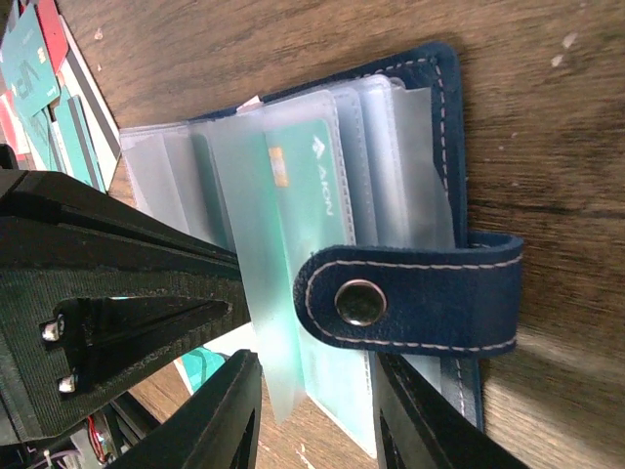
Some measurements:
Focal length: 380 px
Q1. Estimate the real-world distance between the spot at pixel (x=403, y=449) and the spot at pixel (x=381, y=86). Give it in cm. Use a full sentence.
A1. The vector from the spot at pixel (x=403, y=449) to the spot at pixel (x=381, y=86) has a length of 7.4 cm.

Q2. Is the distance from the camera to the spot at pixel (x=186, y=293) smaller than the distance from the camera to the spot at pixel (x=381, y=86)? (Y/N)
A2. N

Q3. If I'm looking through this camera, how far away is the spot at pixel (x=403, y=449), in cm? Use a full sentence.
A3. The spot at pixel (x=403, y=449) has a depth from the camera of 7.2 cm.

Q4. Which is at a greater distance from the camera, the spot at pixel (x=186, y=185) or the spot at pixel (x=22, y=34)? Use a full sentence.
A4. In this photo, of the spot at pixel (x=186, y=185) and the spot at pixel (x=22, y=34), the more distant one is the spot at pixel (x=22, y=34).

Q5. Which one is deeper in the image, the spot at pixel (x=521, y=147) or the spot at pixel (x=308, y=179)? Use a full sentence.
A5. Comparing the spot at pixel (x=521, y=147) and the spot at pixel (x=308, y=179), the more distant object is the spot at pixel (x=308, y=179).

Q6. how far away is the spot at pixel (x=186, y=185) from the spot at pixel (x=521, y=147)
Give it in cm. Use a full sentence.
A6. From the spot at pixel (x=521, y=147) to the spot at pixel (x=186, y=185) it is 11.9 cm.

